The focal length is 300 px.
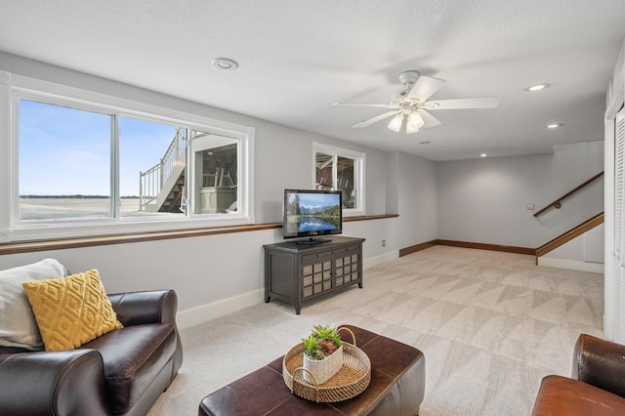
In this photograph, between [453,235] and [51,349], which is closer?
[51,349]

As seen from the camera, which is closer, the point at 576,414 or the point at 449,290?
the point at 576,414

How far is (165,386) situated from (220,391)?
2.75 feet

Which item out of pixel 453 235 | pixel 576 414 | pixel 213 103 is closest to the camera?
pixel 576 414

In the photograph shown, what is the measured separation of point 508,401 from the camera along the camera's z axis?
1896 mm

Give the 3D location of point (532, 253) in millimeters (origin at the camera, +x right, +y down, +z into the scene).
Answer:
(4894, 1009, 6617)

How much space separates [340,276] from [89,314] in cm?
280

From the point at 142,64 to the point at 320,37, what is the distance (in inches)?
56.5

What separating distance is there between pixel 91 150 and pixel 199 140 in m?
1.05

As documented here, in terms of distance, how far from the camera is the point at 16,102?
225 centimetres

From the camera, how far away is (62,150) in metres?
2.55

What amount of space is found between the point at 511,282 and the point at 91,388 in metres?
5.12

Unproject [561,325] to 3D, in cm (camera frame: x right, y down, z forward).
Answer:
(252, 119, 302)

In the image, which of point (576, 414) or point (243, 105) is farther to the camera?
point (243, 105)

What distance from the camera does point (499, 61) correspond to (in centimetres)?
222

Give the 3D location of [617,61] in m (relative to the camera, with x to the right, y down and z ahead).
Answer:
(2.20, -1.06, 2.14)

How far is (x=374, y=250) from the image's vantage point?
18.8ft

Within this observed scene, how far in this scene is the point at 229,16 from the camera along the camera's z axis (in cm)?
171

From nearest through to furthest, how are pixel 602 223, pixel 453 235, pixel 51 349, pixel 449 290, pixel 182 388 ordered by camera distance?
pixel 51 349
pixel 182 388
pixel 449 290
pixel 602 223
pixel 453 235

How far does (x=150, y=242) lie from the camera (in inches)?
109

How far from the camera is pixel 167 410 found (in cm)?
182

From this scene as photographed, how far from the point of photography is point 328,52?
211 cm

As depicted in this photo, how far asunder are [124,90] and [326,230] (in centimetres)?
276
